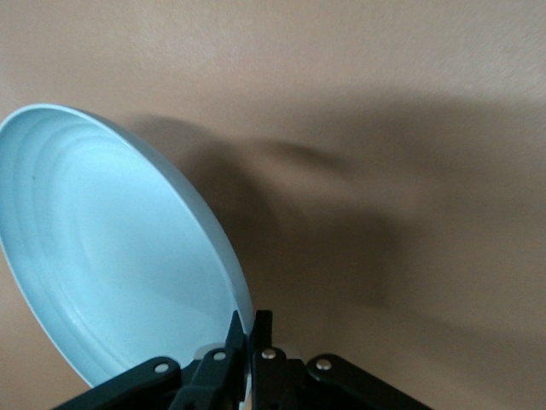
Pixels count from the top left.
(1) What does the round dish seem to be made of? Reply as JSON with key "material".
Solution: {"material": "plastic"}
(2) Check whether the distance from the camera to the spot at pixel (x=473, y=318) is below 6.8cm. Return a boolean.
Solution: False
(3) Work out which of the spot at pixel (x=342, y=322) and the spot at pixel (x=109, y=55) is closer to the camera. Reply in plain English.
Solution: The spot at pixel (x=342, y=322) is closer.
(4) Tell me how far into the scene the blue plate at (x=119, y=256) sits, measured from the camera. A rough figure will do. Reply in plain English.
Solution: Maybe 20cm.
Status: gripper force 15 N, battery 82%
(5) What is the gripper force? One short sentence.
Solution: The gripper force is 15 N.
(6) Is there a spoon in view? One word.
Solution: No
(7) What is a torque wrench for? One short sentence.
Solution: It tightens bolts to a set torque.
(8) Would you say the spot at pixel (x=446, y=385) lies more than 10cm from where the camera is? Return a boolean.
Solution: True
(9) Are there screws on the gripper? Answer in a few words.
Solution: Yes, several are visible.
